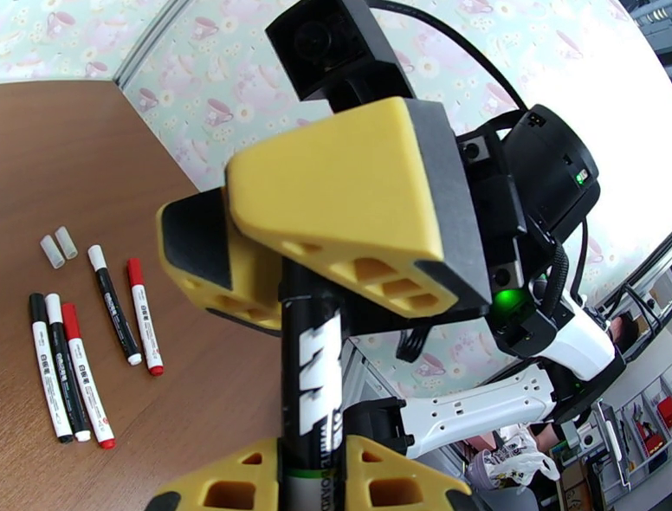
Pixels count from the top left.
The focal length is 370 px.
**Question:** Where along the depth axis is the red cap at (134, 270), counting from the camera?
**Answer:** 14.9 inches

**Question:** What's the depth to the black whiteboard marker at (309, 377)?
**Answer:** 3.0 inches

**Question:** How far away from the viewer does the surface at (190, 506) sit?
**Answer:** 2.0 inches

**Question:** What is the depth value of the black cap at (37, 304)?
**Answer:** 9.8 inches

